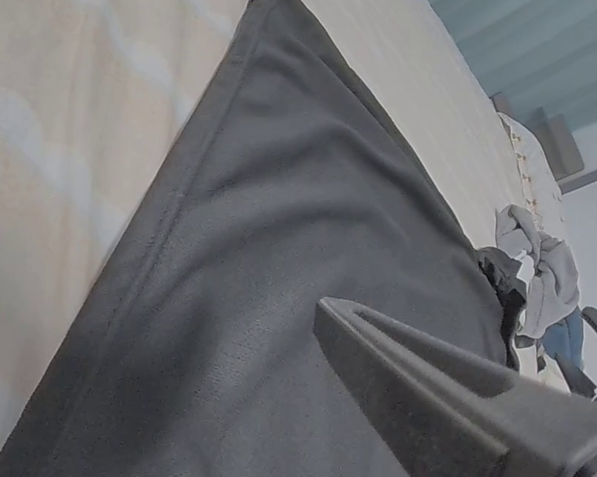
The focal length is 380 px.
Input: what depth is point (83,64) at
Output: 13.0 cm
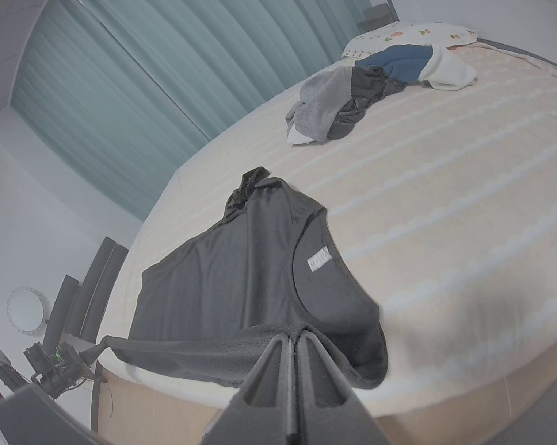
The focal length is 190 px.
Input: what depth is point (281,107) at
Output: 81.6 cm
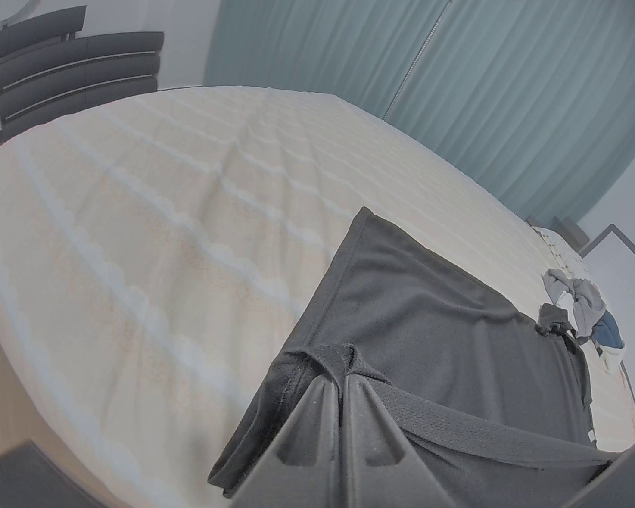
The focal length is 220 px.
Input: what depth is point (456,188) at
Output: 67.5 cm
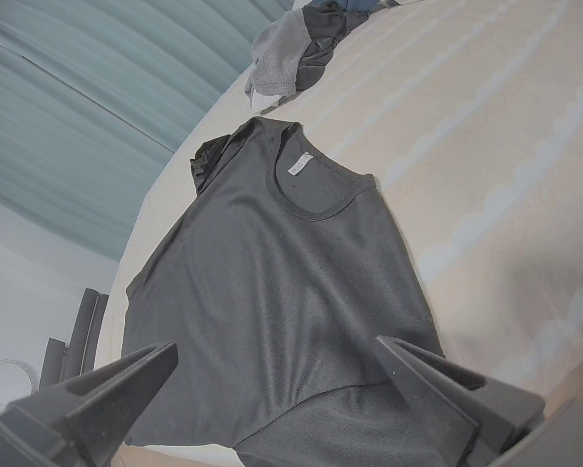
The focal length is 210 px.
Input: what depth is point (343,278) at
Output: 14.9 cm
